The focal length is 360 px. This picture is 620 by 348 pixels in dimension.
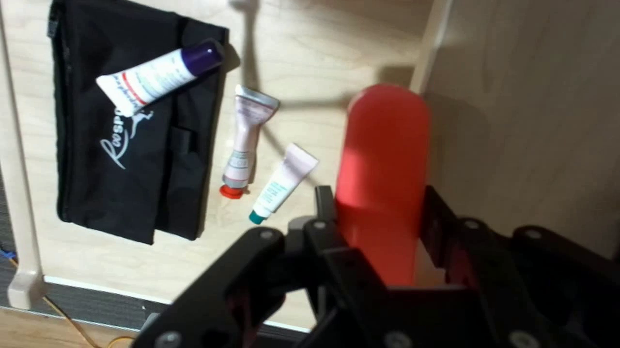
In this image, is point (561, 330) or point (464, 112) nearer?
point (561, 330)

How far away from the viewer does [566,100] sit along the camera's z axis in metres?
0.161

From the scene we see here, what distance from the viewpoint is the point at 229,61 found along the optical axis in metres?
0.236

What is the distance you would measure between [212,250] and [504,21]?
0.260 meters

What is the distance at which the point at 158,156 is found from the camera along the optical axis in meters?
0.254

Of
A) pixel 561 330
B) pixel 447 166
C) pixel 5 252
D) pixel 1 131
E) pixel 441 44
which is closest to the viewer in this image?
pixel 561 330

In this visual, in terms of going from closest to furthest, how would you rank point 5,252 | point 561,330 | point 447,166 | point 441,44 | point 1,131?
point 561,330
point 441,44
point 447,166
point 1,131
point 5,252

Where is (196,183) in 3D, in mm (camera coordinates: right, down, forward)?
(-87, 6, 268)

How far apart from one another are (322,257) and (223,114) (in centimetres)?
17.8

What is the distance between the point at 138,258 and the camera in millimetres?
312

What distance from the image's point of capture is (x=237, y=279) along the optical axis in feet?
0.315

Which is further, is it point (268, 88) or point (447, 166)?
point (268, 88)

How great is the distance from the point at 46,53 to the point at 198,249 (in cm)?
17.9

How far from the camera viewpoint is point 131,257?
0.312 metres

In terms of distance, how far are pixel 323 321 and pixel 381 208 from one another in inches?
2.88

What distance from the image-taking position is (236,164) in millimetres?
249

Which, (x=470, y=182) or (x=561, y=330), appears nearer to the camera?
(x=561, y=330)

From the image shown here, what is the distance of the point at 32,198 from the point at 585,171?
38.2 cm

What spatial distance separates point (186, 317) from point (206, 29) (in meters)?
0.192

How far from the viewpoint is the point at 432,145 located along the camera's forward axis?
0.173 m

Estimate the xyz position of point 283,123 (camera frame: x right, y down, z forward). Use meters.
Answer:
(-0.020, -0.036, 0.252)

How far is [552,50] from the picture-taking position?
0.501ft

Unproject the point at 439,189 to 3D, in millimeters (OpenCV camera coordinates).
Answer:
(65, 7, 182)
